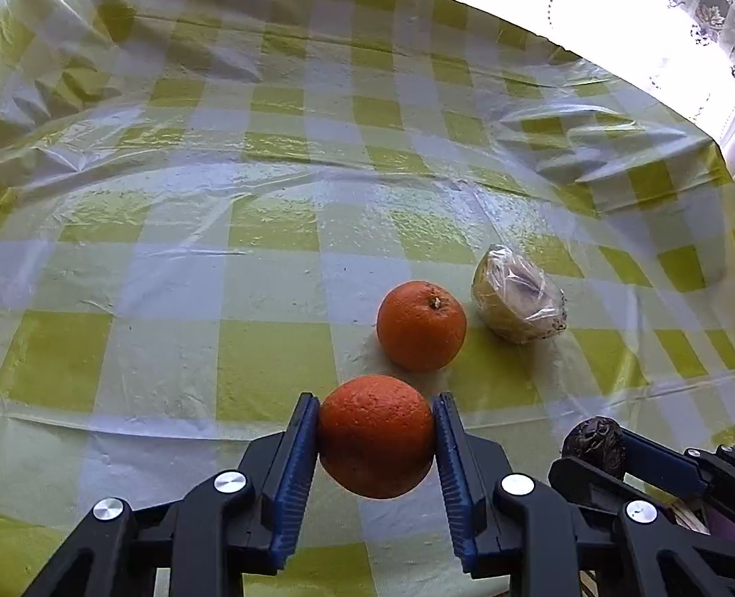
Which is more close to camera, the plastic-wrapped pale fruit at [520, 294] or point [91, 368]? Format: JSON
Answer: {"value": "point [91, 368]"}
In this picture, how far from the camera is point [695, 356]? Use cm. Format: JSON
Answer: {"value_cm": 29}
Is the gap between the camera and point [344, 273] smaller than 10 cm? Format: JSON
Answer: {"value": false}
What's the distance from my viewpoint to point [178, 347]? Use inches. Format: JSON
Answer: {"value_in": 7}
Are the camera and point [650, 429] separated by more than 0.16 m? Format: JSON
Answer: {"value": true}
